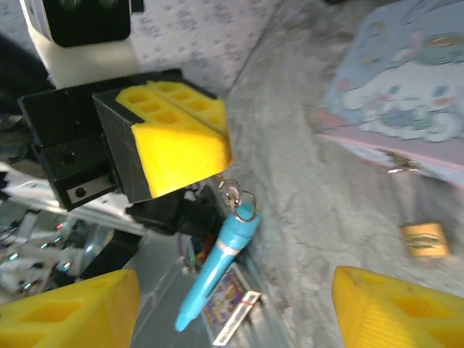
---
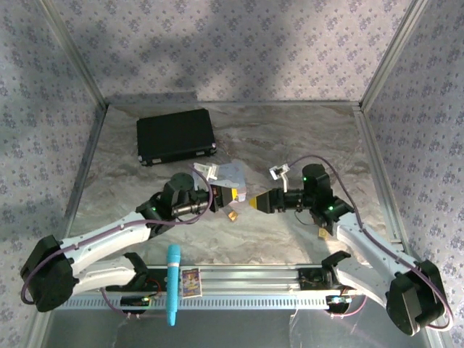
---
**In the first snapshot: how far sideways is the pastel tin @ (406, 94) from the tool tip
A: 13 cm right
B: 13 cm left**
A: 13 cm right

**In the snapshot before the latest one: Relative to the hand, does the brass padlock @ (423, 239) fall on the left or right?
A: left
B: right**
B: right

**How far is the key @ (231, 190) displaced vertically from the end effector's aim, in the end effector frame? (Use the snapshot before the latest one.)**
1 cm up

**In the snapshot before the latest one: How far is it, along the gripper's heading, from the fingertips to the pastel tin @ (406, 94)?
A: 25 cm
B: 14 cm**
B: 14 cm

